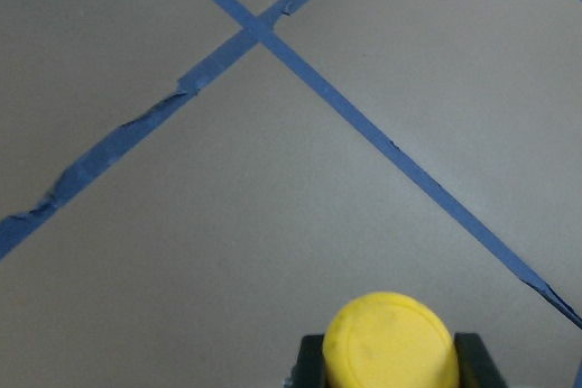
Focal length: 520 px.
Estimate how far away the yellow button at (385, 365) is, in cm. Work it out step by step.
Actual span ≈ 3.5 cm
Edges: (327, 376), (454, 354)
Span in pixels = √((454 - 327)² + (376 - 354)²) = 129 px
Depth = focal length · actual span / span in pixels = 520 · 3.5 / 129 = 14.1 cm
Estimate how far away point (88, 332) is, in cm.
17.9
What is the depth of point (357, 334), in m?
0.142
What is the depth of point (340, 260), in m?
0.230
